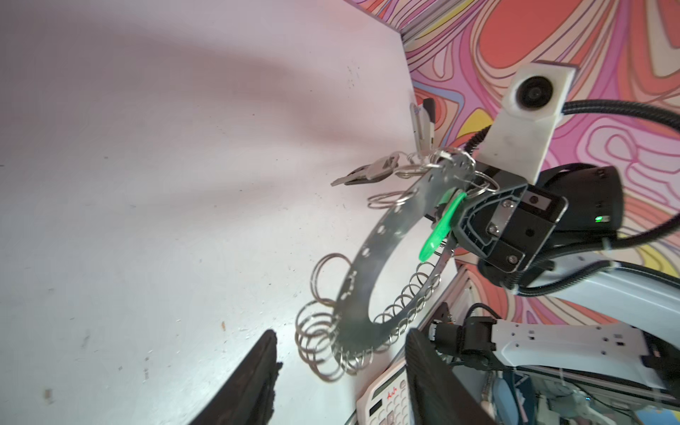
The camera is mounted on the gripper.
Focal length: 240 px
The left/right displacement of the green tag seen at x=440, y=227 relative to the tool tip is 0.058 m right.
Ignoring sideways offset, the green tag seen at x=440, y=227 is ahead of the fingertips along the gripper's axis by 0.058 m.
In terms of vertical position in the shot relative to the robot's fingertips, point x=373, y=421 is further down.
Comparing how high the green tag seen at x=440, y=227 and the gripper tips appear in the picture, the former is higher.
